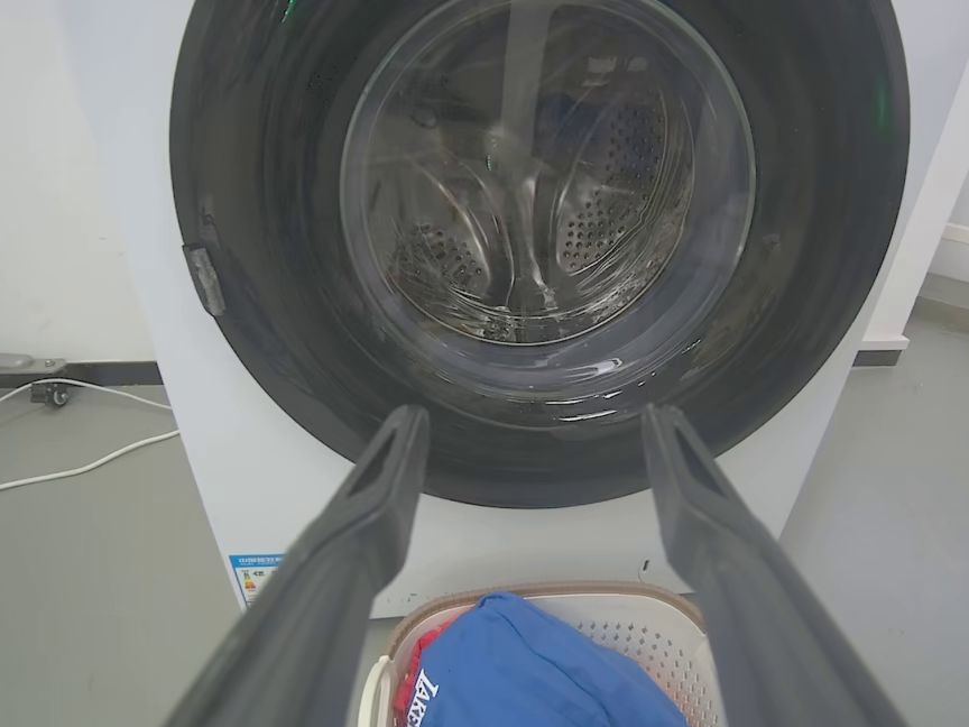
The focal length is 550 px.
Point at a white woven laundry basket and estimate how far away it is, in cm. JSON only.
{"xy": [634, 618], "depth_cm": 55.2}
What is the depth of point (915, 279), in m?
1.235
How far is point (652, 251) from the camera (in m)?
0.474
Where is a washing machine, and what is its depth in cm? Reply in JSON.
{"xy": [515, 138], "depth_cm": 40.8}
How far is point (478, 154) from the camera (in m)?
0.412
